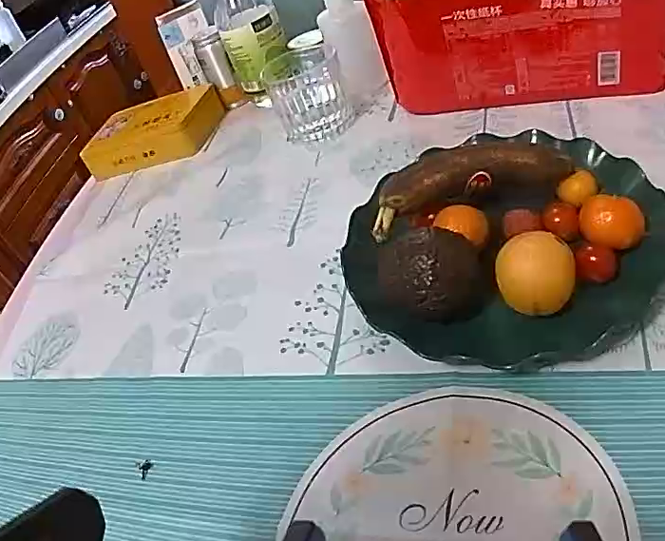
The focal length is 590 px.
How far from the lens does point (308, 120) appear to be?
606 millimetres

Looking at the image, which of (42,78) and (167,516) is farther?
(42,78)

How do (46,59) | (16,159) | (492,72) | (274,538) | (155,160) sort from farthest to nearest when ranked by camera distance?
(46,59) → (16,159) → (155,160) → (492,72) → (274,538)

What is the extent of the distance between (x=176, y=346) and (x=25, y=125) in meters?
1.372

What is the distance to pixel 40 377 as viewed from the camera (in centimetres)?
50.8

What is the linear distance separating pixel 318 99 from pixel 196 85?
0.282 m

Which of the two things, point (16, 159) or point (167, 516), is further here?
point (16, 159)

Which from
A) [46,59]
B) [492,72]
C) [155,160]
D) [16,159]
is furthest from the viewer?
[46,59]

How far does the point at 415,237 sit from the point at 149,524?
0.260 meters

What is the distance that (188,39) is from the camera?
2.494 ft

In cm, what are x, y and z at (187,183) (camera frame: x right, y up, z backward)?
(-16.7, 10.3, -65.0)

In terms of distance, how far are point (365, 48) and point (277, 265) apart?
0.972 feet

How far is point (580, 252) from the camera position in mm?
362

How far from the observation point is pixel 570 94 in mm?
535

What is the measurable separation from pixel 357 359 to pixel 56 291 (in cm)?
39.1

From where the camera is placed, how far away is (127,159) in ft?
2.378

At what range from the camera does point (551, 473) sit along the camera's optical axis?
28.9cm

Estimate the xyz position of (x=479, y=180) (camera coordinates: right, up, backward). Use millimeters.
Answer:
(104, 67, -409)

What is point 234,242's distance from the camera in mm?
534

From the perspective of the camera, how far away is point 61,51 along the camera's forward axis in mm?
1609

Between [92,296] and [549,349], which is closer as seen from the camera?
[549,349]

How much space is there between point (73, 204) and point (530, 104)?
588 mm

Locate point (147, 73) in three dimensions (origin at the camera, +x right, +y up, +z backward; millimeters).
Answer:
(-289, 307, -827)
